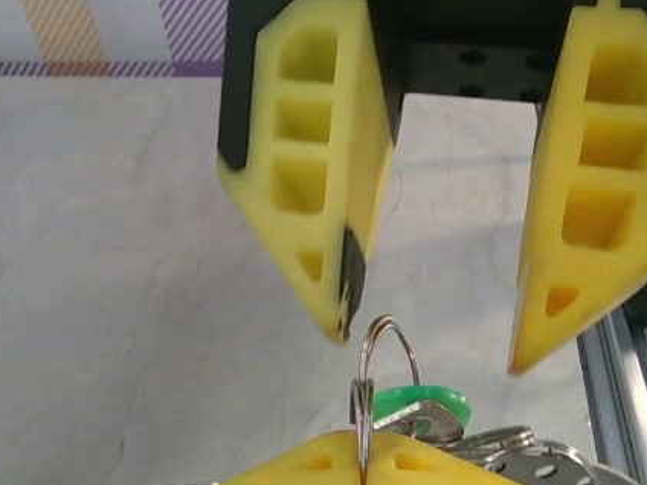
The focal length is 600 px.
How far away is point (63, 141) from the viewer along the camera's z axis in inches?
22.79

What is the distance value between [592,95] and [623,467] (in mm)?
239

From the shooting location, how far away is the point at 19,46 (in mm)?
779

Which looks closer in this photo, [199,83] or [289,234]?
[289,234]

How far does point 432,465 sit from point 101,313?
0.348 m

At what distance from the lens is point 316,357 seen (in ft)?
1.131

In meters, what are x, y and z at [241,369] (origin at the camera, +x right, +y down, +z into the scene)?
(-0.046, 0.072, 0.343)

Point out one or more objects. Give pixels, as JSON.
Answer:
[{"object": "thin silver keyring", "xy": [383, 359]}]

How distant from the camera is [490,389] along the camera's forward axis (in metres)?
0.315

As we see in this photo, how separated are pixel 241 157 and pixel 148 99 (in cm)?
56.7

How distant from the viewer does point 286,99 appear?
0.108 meters

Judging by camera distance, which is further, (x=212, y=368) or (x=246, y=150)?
(x=212, y=368)

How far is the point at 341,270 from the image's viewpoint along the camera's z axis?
0.106 metres

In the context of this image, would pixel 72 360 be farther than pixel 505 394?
Yes

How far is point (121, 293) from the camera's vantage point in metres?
0.402

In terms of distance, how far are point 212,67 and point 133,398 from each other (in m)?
0.511

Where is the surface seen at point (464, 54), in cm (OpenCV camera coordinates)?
(3.4, -4.5, 14.2)

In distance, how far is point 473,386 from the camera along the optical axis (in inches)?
12.47
